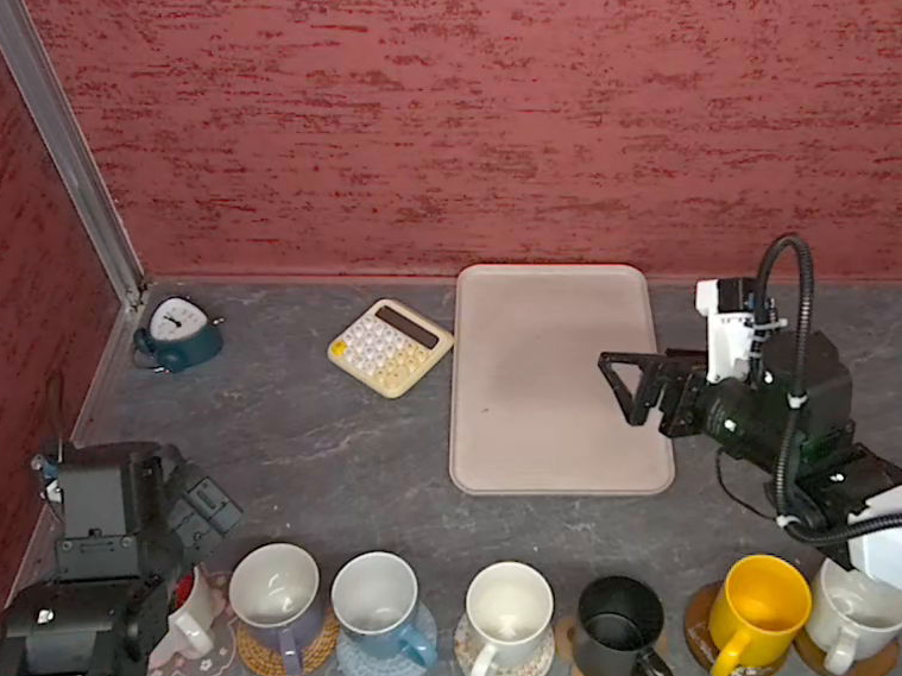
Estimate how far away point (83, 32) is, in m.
0.979
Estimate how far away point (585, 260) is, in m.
1.239
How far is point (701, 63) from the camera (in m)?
0.991
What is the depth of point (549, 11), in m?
0.942
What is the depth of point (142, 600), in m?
0.523
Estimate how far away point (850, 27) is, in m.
0.958
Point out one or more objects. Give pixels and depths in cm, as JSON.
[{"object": "grey knitted coaster", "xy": [397, 674], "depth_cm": 88.3}, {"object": "blue mug", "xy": [374, 595], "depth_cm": 88.7}, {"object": "yellow mug", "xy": [758, 608], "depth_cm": 90.0}, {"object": "white speckled mug", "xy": [851, 621], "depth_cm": 81.4}, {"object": "black mug", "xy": [618, 618], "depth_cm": 90.1}, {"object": "brown round coaster", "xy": [865, 673], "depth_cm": 86.9}]
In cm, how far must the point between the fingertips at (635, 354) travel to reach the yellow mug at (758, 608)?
30.5
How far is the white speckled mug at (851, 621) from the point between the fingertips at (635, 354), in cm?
32.4
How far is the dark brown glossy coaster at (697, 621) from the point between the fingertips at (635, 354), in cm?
30.3
